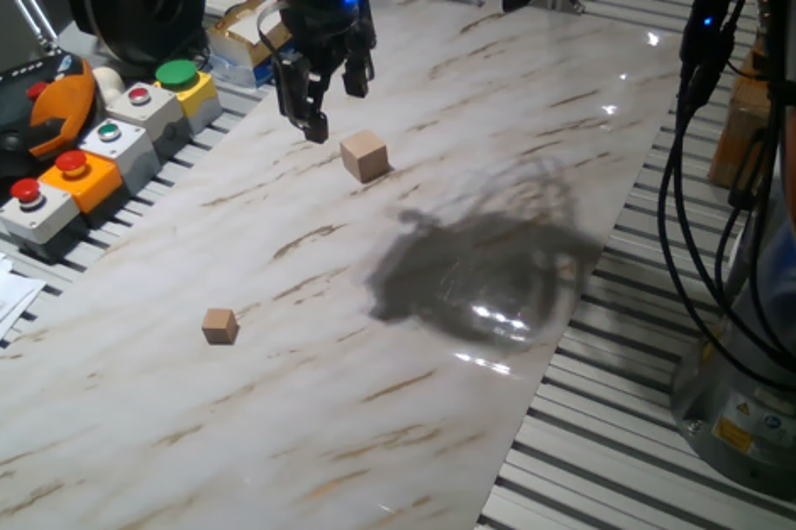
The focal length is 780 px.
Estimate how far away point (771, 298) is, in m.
0.681
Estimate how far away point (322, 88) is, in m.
0.774
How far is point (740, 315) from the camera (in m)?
0.700
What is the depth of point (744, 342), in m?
0.697
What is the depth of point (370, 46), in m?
0.841
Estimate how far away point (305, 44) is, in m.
0.744
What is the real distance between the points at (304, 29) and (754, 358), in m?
0.509
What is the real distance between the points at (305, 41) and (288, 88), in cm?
4.7
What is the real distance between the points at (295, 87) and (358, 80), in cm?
12.9
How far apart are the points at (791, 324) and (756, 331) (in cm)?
3.0
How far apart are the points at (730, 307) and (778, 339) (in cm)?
5.6
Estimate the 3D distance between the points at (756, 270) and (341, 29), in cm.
44.3
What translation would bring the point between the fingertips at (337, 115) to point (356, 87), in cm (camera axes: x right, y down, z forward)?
1.8, -3.6, 1.8
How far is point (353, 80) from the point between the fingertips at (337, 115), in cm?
4.6
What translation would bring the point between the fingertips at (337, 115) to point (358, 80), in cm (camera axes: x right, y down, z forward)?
2.1, -4.1, 0.9
